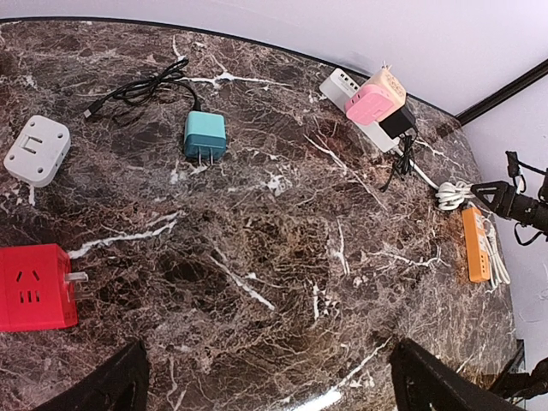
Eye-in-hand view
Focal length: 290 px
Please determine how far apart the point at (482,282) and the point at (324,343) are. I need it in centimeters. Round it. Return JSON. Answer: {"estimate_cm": 47}
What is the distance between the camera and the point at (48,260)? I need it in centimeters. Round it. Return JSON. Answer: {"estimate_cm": 16}
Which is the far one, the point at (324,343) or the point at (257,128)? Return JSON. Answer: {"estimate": "point at (257,128)"}
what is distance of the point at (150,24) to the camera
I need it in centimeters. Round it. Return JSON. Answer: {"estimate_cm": 35}
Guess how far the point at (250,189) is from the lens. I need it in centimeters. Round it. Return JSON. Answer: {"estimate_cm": 33}
